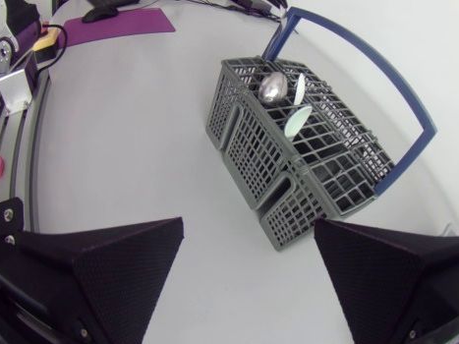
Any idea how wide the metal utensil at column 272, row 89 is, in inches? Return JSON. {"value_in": 1.1}
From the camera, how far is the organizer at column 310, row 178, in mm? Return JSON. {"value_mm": 181}
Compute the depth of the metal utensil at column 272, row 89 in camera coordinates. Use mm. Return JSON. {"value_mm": 212}
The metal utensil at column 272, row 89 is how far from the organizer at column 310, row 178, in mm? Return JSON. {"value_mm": 95}
